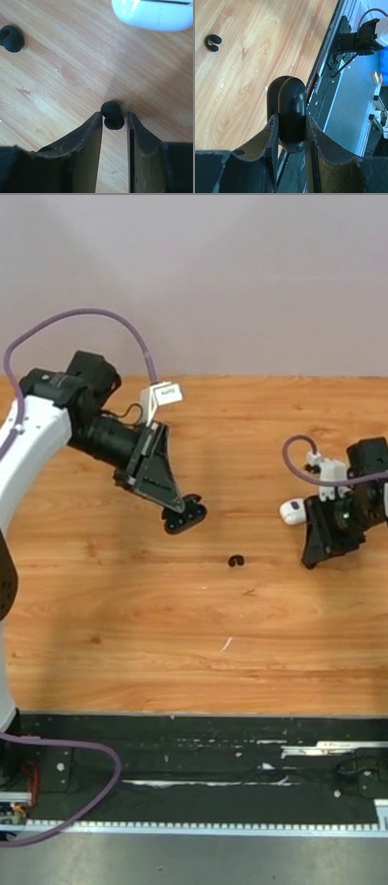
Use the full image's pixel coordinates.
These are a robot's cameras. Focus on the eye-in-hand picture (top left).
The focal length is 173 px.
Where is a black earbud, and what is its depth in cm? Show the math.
Position in the image: (112, 116)
Edge pixels: (108, 101), (116, 129)
Size in pixels = √((116 - 108)² + (129 - 101)²) = 29 px
Physical size ≈ 2.6 cm
Distance from the camera = focal length × physical size / size in pixels = 173 × 2.6 / 29 = 15.5 cm
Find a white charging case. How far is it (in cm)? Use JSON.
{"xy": [160, 14], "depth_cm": 8.9}
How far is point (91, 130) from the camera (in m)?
0.10
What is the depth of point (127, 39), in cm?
12.6
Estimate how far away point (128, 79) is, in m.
0.14
